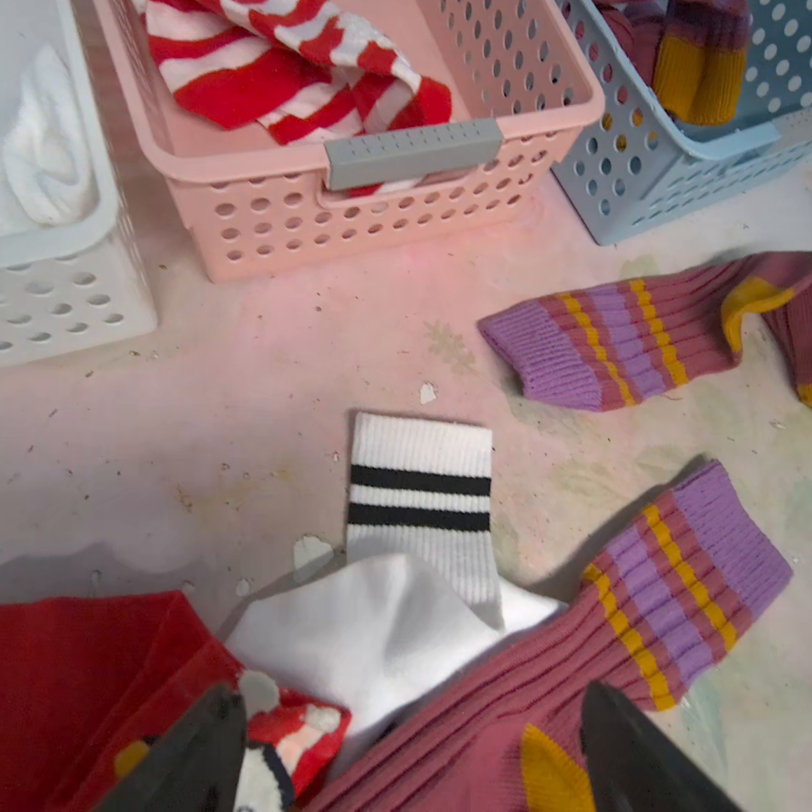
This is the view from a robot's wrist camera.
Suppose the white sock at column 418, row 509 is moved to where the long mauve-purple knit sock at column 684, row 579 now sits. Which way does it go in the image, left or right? Right.
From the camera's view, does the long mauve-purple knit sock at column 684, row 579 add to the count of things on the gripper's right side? Yes.
